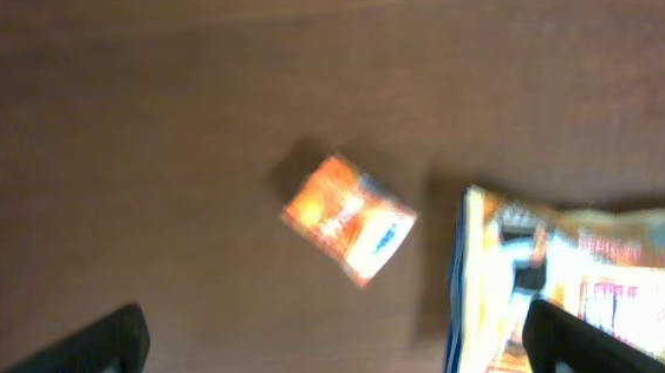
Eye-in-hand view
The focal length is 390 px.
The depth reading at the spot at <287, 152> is 27.8 cm.
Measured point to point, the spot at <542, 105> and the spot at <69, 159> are 34.9 cm apart.
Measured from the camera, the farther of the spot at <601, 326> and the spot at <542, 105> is the spot at <542, 105>.
